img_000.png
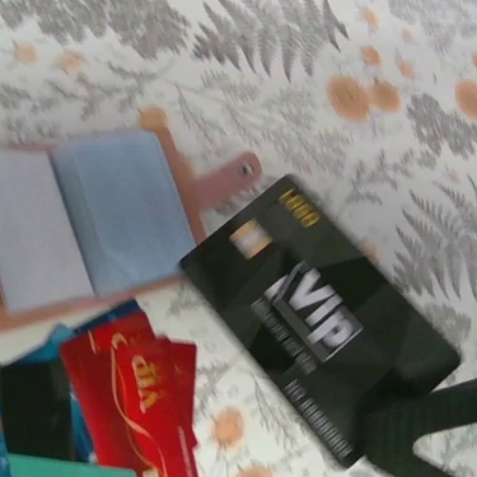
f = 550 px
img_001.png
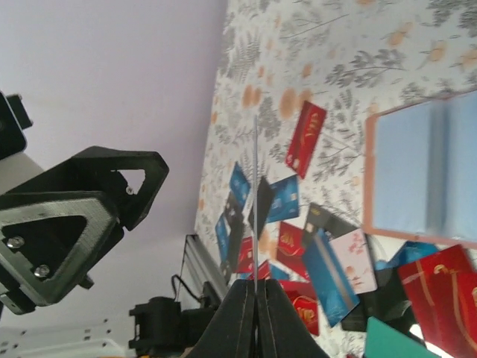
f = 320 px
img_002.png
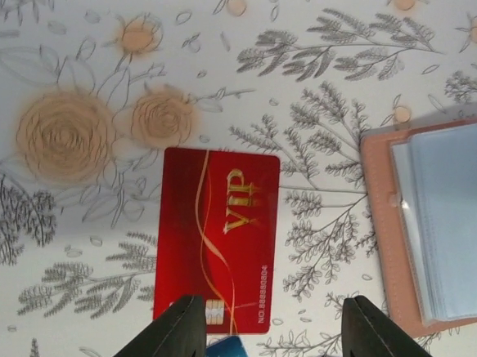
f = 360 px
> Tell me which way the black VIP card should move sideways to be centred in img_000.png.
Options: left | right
left
